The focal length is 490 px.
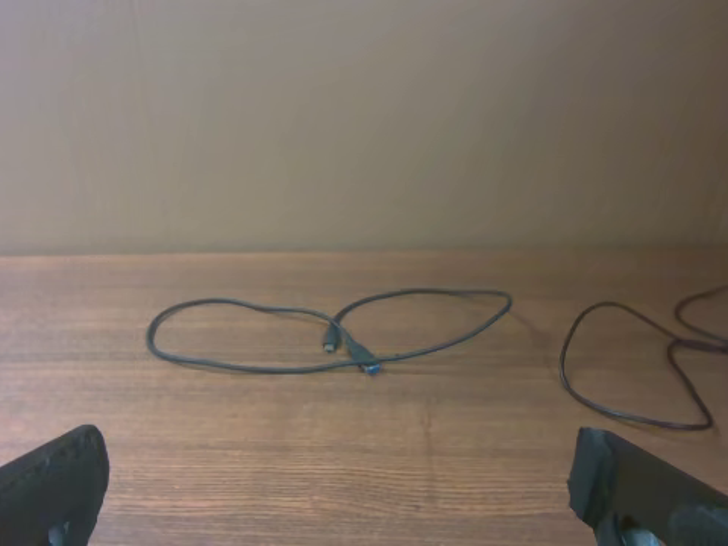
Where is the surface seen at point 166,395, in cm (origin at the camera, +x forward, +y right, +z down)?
(38.0, -15.6, 9.6)

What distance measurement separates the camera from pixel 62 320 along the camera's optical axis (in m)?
0.48

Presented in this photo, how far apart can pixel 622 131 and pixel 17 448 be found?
659 mm

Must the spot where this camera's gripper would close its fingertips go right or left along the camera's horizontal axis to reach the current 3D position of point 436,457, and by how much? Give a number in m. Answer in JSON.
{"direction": "right", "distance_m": 0.051}

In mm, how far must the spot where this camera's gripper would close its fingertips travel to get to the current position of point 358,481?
235

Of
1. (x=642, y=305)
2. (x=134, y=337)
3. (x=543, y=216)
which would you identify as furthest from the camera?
(x=543, y=216)

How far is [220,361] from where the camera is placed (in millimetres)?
419

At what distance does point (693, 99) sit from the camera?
0.56 metres

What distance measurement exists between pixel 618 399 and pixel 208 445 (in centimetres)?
30.3

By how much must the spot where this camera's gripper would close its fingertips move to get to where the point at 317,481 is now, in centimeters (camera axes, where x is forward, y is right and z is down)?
(21.4, -2.6, 9.7)

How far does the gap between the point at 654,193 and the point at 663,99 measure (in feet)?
0.36

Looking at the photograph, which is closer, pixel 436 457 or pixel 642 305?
pixel 436 457

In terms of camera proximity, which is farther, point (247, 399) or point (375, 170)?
point (375, 170)

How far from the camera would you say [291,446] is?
33.5 cm

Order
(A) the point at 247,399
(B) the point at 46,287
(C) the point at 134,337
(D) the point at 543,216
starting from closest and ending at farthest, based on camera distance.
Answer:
1. (A) the point at 247,399
2. (C) the point at 134,337
3. (B) the point at 46,287
4. (D) the point at 543,216

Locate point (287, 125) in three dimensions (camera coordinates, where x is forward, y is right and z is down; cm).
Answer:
(56.5, -8.9, -17.1)

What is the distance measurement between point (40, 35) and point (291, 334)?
42.8 centimetres

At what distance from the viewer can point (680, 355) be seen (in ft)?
1.40

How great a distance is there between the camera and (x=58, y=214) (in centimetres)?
60.7

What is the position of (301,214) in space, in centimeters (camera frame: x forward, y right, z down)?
(61.3, -7.9, -7.3)

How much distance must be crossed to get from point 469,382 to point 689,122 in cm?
43.1

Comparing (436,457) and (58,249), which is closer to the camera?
(436,457)

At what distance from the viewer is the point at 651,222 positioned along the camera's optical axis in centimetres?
62.7

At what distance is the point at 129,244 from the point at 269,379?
1.131 ft

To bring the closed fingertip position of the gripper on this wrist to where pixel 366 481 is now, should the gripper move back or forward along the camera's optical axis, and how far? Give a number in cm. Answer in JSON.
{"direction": "forward", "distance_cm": 21.5}

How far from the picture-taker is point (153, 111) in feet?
1.82

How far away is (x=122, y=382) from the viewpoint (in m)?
0.39
